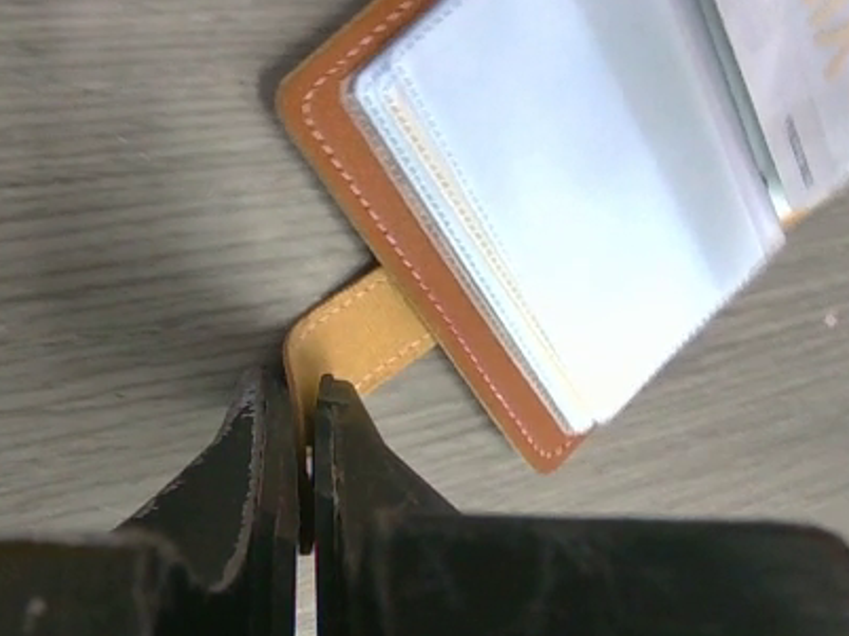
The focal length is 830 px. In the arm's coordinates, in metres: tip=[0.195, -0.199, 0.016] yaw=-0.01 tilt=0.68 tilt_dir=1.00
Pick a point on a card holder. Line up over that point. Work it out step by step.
Card holder: pixel (560, 301)
Spot straight below the gripper: (290, 385)
Error right in the image ≈ 0.053 m
Error up in the image ≈ 0.013 m
Image right, in the arm's axes = (cos(yaw), sin(yaw)) = (cos(-0.01), sin(-0.01)) = (1.000, -0.010)
Image up, in the arm's axes = (-sin(yaw), cos(yaw)) = (0.010, 1.000)
Move = error right × image right + error up × image up = 0.053 × (1.000, -0.010) + 0.013 × (0.010, 1.000) = (0.053, 0.012) m
Goal = tip + move = (0.195, -0.199) + (0.053, 0.012) = (0.248, -0.187) m
Length of the move = √(0.053² + 0.012²) = 0.054 m
Already lined up (within 0.02 m)? 0.054 ≥ 0.02, so no
